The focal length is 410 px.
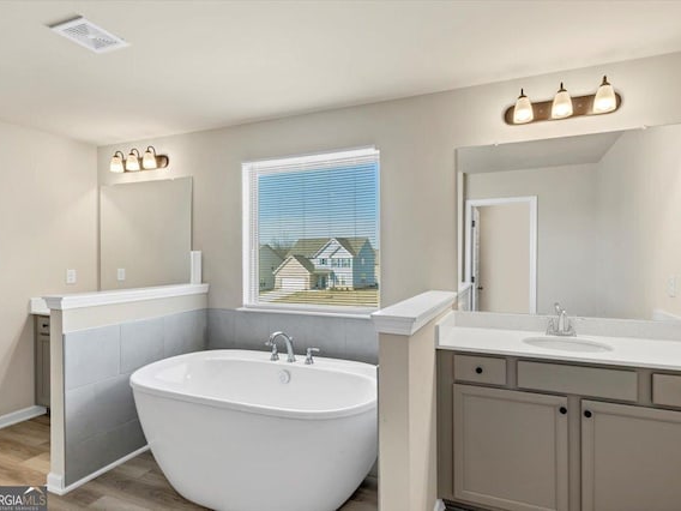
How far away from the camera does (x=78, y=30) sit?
1.96 metres

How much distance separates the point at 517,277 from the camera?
245 cm

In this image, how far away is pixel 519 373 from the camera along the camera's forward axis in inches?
77.5

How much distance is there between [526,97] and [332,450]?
2.18 metres

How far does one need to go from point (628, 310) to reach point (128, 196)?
3.94 m

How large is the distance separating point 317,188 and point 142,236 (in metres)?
1.73

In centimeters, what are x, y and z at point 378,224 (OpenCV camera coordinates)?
(27, -21, 288)

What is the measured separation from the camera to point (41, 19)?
1.88 metres

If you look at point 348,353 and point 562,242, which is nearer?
point 562,242

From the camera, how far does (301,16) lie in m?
1.83

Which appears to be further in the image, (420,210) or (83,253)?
(83,253)

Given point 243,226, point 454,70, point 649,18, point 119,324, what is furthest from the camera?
point 243,226

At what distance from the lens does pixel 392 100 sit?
2.75 m

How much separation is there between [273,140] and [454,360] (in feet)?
6.84

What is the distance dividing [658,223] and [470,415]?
1440 millimetres

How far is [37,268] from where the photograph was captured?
11.6 ft

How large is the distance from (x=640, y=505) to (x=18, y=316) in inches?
169

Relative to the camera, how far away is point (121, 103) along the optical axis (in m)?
2.89

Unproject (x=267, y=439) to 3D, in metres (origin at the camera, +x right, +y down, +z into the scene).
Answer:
(-0.34, 0.88, 1.97)

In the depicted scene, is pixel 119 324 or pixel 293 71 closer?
pixel 293 71

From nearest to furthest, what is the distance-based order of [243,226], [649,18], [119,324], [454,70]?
[649,18], [454,70], [119,324], [243,226]

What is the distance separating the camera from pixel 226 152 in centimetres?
336

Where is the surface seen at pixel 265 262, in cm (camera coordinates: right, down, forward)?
(-60, 5, 334)
